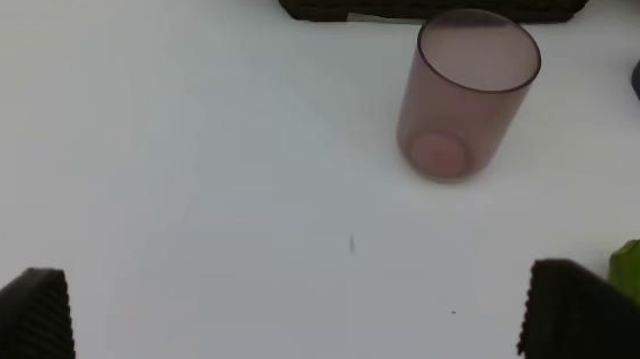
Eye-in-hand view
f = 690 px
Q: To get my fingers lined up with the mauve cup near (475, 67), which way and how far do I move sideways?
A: It comes to 4.6 inches to the right.
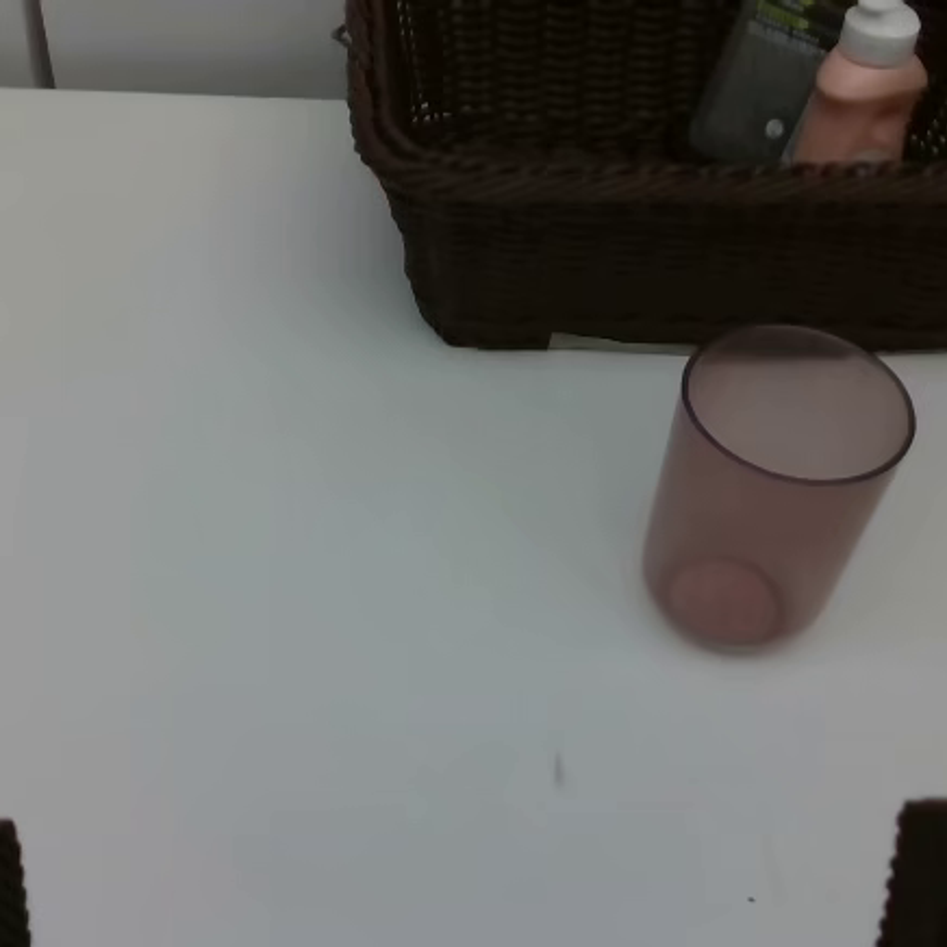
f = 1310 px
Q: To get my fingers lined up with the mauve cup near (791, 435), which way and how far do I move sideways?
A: It comes to 4.6 inches to the right.
